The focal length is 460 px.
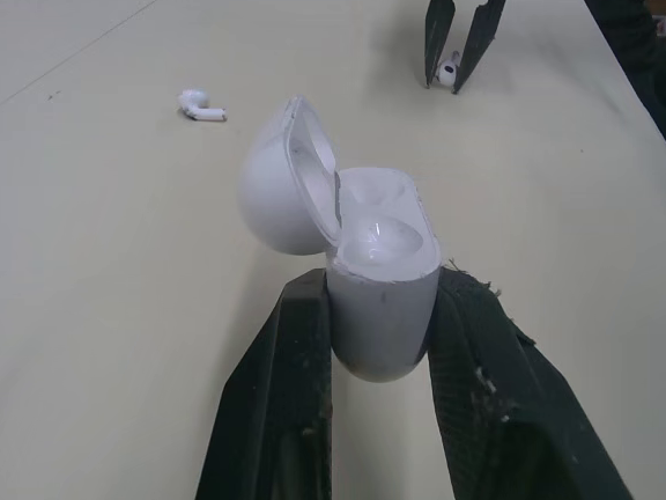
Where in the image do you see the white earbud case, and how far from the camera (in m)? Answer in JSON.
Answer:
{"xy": [379, 301], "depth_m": 0.075}

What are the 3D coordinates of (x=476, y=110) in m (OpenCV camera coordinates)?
(0.088, -0.086, 0.275)

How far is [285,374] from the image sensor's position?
0.065 m

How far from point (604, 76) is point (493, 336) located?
0.353 m

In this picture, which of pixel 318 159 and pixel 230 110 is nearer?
pixel 318 159

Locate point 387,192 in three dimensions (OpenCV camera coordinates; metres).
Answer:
(0.011, -0.012, 0.094)

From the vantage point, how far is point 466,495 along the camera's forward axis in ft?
0.227

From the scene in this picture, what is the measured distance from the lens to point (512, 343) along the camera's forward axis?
6.8 centimetres

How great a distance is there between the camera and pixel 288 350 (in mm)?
67

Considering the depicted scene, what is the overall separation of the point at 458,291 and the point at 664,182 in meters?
0.243

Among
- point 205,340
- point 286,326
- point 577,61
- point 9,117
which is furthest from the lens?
point 577,61

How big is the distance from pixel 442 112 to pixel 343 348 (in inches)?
8.69

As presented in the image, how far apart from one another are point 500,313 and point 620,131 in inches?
10.74

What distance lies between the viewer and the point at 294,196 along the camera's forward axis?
7.4 centimetres

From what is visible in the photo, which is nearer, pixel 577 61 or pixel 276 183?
pixel 276 183

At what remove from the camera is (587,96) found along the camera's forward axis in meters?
0.306

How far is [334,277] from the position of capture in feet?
0.255

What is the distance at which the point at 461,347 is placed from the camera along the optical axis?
0.224ft
